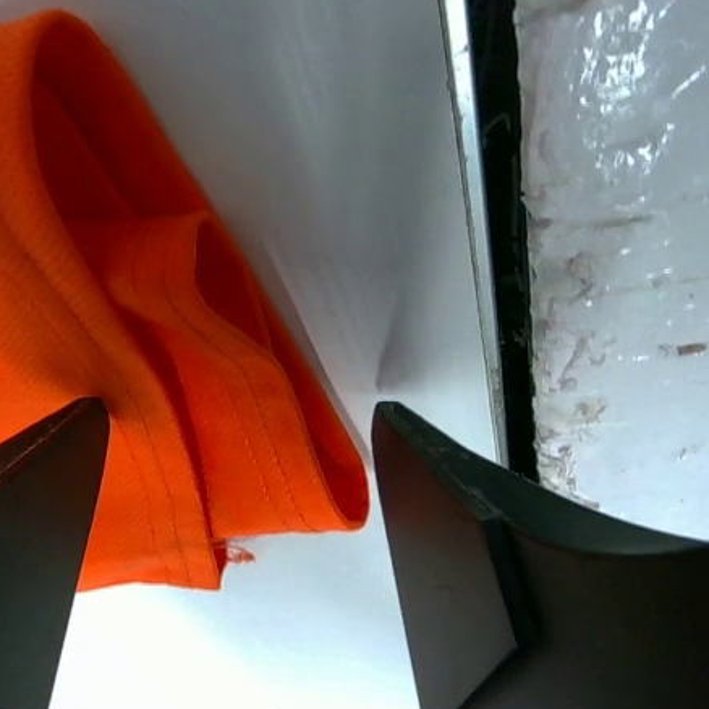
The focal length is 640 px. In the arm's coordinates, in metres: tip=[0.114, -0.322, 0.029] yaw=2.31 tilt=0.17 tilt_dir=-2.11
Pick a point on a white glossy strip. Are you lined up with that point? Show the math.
White glossy strip: pixel (658, 217)
Where the gripper would land: (238, 412)
Offset right in the image ≈ 0.078 m
Offset up in the image ≈ 0.052 m
Image right, in the arm's axes = (cos(yaw), sin(yaw)) = (cos(2.31), sin(2.31)) = (-0.674, 0.739)
Image up, in the arm's axes = (-sin(yaw), cos(yaw)) = (-0.739, -0.674)
Move = offset right × image right + offset up × image up = 0.078 × (-0.674, 0.739) + 0.052 × (-0.739, -0.674) = (-0.091, 0.023) m
Goal = tip + move = (0.114, -0.322) + (-0.091, 0.023) = (0.023, -0.299) m
Distance to move = √((-0.091)² + 0.023²) = 0.094 m
Lined up (within 0.02 m)? 0.094 ≥ 0.02, so no
